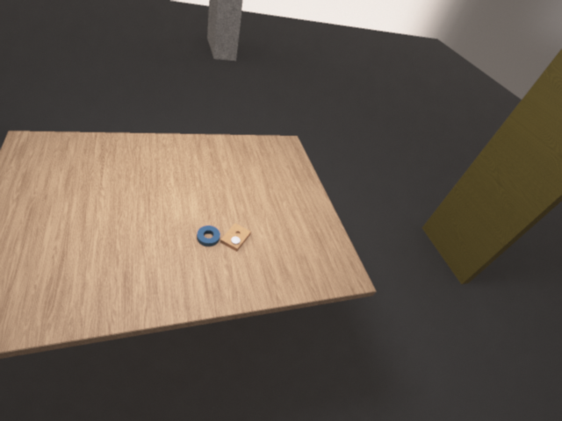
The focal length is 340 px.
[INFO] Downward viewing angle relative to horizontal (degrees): 45
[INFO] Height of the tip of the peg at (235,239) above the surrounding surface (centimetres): 0.8
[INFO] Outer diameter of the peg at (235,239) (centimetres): 2.7
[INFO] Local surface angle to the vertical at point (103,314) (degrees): 90
